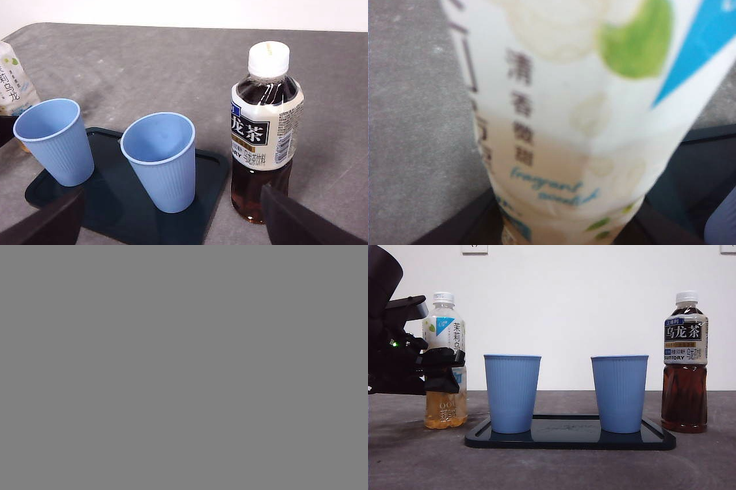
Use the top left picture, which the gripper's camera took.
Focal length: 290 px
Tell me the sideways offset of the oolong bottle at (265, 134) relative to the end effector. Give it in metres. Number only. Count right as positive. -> +0.077
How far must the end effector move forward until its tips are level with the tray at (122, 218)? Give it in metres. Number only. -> 0.200
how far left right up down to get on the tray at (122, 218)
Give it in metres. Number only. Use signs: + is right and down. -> -0.063, +0.171
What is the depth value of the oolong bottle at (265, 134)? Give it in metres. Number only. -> 0.245
